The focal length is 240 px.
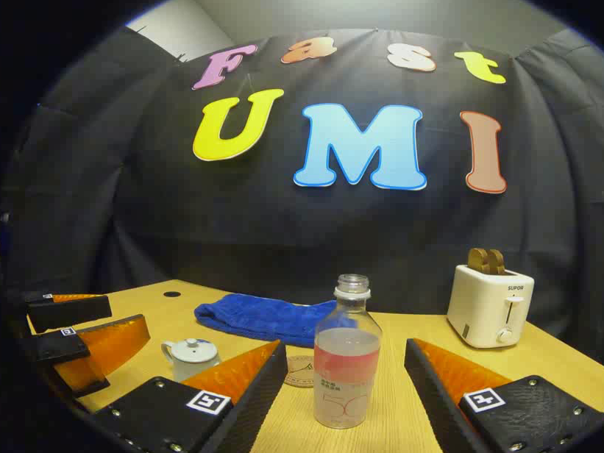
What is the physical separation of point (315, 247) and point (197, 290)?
0.433 meters

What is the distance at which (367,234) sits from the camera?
1.942 feet

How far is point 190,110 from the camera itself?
817mm

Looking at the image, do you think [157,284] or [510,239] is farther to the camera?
[157,284]

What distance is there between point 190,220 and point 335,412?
0.770 metres

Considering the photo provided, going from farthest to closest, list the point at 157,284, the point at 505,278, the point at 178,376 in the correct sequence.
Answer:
the point at 157,284 → the point at 505,278 → the point at 178,376

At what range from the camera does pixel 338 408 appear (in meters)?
0.151

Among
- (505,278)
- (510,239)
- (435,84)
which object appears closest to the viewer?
(505,278)

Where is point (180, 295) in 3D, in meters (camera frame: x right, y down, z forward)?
(-0.390, 0.228, 0.648)

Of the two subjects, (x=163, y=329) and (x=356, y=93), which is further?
(x=356, y=93)

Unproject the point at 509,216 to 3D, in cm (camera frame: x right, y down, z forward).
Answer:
(56.3, -4.7, 47.3)

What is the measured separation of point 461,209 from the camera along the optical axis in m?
0.523

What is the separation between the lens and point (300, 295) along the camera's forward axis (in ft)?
2.101

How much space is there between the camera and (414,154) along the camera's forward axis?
1.870 feet

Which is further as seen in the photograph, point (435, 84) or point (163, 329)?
point (435, 84)

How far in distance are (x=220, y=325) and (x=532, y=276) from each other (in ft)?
2.712

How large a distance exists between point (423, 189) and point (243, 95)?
756 millimetres

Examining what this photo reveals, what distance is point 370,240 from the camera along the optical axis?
0.590 meters

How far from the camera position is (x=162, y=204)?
2.625 feet

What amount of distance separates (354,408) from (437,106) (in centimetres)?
82.9

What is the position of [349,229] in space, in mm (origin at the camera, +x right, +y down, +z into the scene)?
(123, 9, 605)

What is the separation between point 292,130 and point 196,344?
66.9 centimetres

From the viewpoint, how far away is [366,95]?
638mm
